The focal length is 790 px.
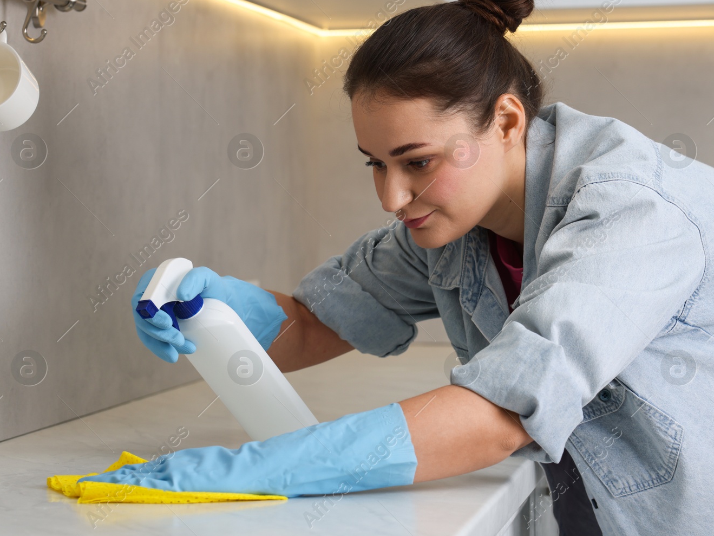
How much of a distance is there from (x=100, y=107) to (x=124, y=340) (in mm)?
362

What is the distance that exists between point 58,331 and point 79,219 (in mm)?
161

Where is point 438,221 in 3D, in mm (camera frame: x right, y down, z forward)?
(95, -54, 917)

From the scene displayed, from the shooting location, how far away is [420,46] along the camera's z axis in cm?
88

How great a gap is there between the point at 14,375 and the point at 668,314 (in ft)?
2.63

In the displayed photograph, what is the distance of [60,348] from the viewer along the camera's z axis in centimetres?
111

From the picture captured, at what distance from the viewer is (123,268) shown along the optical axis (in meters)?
1.23

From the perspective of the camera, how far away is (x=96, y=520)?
71cm

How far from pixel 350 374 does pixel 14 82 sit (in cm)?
80

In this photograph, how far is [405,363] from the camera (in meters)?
1.60

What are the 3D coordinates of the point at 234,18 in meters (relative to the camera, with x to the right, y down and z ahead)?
(-0.23, -0.48, 1.49)

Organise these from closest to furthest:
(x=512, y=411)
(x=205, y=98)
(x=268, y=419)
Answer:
(x=512, y=411) → (x=268, y=419) → (x=205, y=98)

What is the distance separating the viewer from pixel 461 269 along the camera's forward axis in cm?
102

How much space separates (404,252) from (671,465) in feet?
1.54

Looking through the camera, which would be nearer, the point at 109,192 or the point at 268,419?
the point at 268,419

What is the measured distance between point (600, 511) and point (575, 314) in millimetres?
281

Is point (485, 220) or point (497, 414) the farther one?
point (485, 220)

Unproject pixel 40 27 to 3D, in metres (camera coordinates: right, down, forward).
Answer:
(-0.41, -0.31, 1.02)

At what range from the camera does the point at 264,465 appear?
744mm

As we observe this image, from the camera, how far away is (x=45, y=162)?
106cm

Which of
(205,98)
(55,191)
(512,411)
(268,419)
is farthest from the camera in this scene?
(205,98)

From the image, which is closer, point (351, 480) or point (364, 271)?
point (351, 480)

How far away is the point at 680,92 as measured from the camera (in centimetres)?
168
